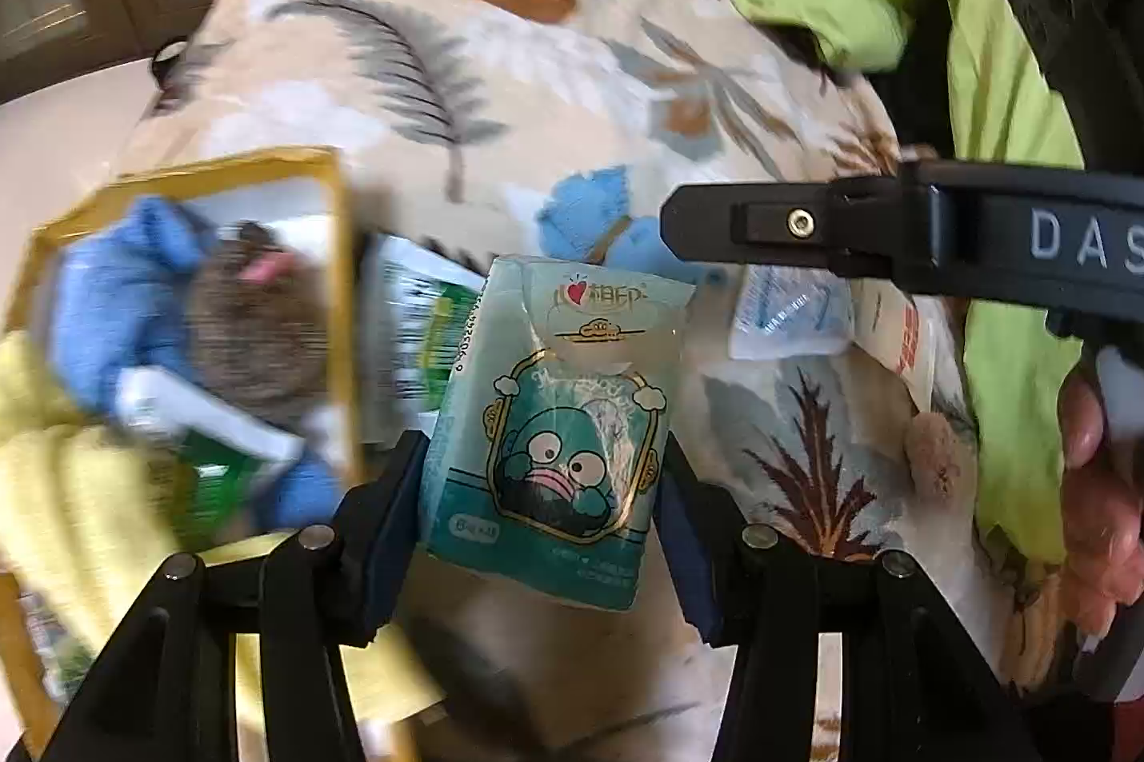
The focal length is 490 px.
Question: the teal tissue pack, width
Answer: 2.0 inches.

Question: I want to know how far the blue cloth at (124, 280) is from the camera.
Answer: 5.3 inches.

